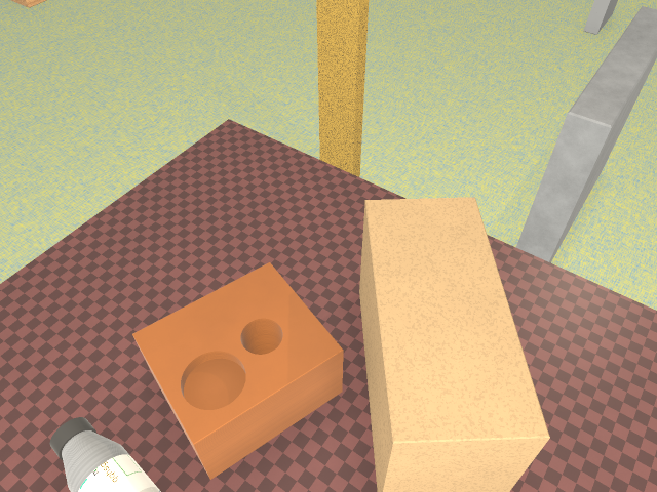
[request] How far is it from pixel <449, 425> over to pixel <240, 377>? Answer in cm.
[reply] 17 centimetres
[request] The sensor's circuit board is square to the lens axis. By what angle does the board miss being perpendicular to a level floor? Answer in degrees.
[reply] 48°
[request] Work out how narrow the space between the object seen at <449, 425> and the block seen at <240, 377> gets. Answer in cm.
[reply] 2 centimetres
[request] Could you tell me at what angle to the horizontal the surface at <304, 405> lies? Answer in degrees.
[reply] 90°
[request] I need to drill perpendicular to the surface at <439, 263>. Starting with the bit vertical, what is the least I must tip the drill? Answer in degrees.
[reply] 0°
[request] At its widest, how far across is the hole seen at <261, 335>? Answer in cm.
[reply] 3 centimetres
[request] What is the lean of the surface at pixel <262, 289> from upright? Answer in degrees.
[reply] 90°
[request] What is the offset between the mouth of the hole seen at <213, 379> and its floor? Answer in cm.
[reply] 1 centimetre
